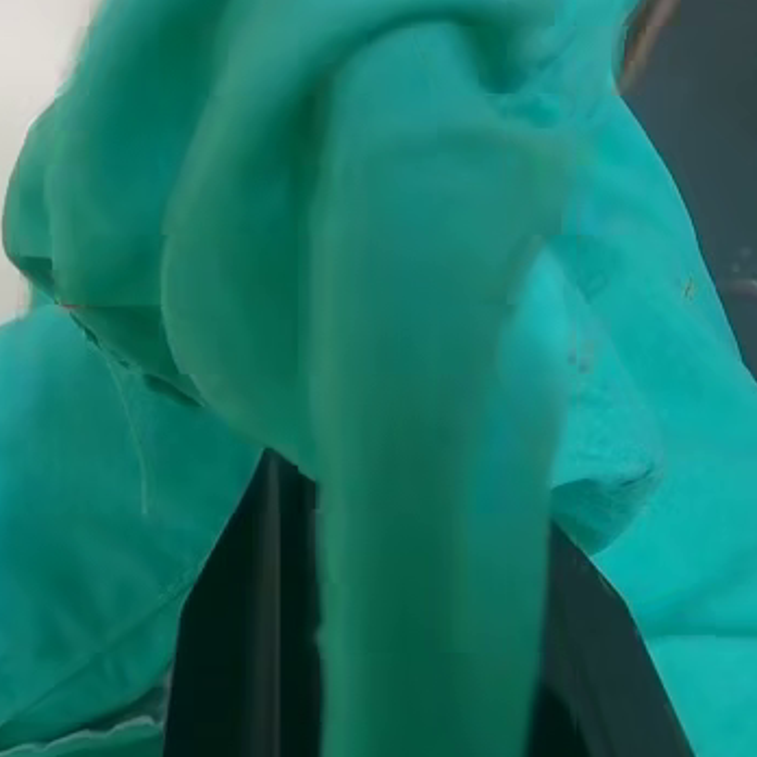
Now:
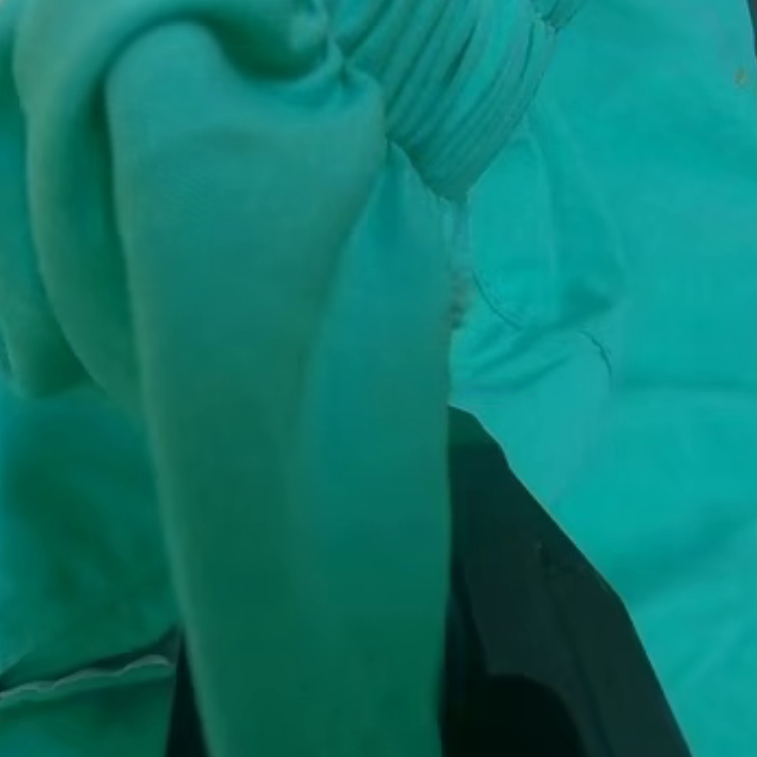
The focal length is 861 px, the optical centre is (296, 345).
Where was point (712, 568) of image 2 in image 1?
hidden
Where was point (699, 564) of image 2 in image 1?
hidden
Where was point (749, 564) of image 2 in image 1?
hidden
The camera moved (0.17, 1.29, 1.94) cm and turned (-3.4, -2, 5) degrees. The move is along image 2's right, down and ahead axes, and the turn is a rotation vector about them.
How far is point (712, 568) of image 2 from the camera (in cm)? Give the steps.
Same point in image 1: hidden, so can't triangulate
Depth ≈ 12.4 cm
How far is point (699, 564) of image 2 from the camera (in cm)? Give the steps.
Same point in image 1: hidden, so can't triangulate
Depth ≈ 12.3 cm
